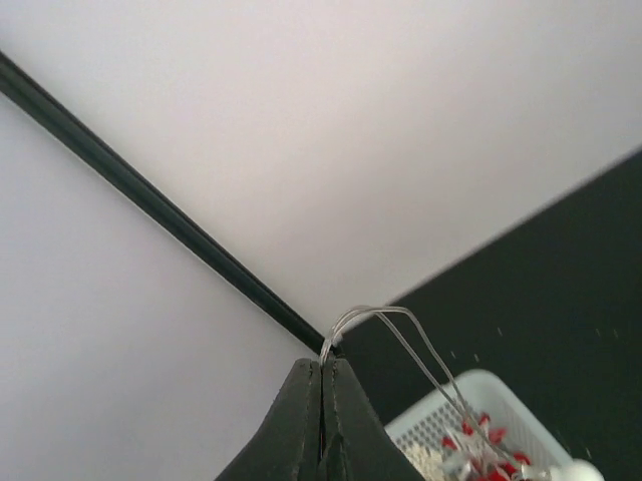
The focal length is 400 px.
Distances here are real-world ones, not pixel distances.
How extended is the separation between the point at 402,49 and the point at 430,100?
0.300 ft

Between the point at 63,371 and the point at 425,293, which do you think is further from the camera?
the point at 425,293

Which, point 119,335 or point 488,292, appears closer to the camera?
point 119,335

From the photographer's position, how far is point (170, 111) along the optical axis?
55.1cm

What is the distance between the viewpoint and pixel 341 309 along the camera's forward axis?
0.82 m

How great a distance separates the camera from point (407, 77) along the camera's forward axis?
0.58 meters

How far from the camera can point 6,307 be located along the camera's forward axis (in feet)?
1.11

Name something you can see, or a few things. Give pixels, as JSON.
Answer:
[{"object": "wire", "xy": [401, 336]}]

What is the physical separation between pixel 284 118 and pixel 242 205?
0.524 ft

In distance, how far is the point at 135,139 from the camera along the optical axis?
0.56 meters

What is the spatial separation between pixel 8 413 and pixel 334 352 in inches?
23.97

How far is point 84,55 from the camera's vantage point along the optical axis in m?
0.50

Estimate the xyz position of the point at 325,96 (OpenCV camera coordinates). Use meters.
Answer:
(0.004, -0.216, 0.577)

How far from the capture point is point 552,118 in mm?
661

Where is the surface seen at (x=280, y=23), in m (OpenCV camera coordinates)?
(-0.056, -0.290, 0.516)

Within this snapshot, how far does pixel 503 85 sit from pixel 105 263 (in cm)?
62.5

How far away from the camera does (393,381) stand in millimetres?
705

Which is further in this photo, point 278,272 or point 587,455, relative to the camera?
point 278,272
